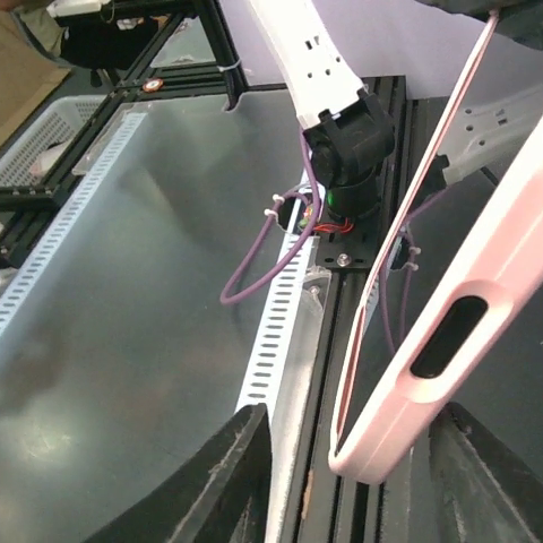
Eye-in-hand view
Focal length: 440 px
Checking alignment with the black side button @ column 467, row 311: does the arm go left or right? Right
